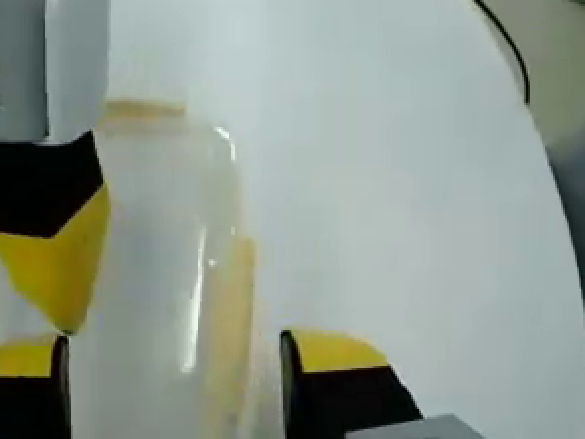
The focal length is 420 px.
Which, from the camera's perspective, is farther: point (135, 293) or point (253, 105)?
point (253, 105)

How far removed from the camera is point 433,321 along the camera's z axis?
22.0 cm

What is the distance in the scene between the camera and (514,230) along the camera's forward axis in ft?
0.818

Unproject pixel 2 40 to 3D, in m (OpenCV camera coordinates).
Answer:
(-0.047, -0.029, 0.053)

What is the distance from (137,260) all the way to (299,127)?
124 mm

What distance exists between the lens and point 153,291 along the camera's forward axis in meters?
0.204

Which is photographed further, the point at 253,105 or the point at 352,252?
the point at 253,105

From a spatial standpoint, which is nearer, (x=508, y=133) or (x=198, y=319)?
(x=198, y=319)

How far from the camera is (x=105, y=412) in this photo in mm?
176

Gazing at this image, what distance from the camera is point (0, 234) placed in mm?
79

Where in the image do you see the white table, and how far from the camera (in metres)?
(364, 119), 0.265 metres

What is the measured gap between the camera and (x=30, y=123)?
0.063 metres

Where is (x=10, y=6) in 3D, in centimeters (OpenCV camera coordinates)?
(-4.4, -3.4, 5.0)

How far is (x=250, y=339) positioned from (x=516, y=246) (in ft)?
0.574

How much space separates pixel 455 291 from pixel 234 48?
21.5 cm

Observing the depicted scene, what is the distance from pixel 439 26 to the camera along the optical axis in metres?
0.316

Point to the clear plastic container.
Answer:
[163,262]

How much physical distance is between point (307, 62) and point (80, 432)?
0.265m

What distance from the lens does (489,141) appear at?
0.899 ft
